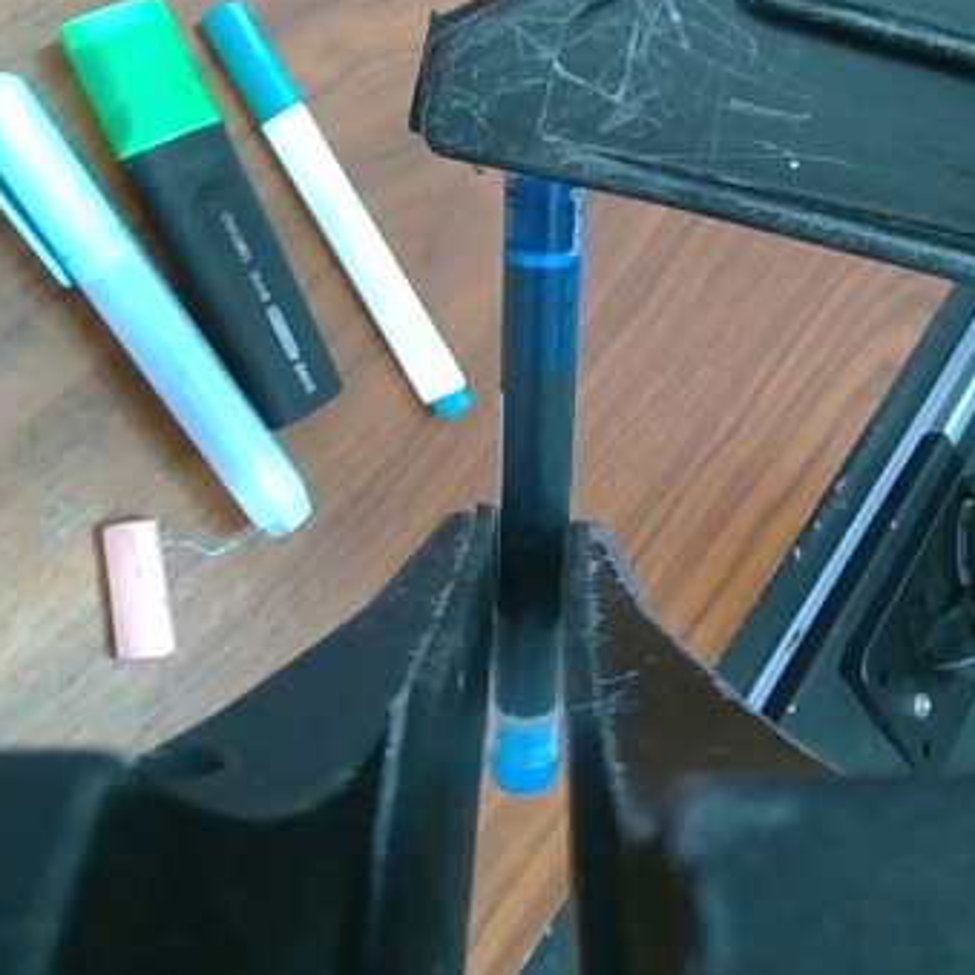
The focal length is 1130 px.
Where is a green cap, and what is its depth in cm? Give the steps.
Position in the image: (125, 47)
Edge pixels: (106, 10), (169, 139)
Span in pixels = √((169 − 106)² + (139 − 10)²) = 144 px
Actual span ≈ 3.1 cm
Distance from the camera = focal length × actual span / span in pixels = 1130 × 3.1 / 144 = 24.3 cm
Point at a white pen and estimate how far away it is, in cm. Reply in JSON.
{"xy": [4, 133], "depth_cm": 23.0}
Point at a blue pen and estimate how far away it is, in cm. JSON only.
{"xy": [542, 317], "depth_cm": 12.8}
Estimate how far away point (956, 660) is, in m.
0.461
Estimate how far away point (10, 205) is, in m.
0.234
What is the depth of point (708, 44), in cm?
12.0
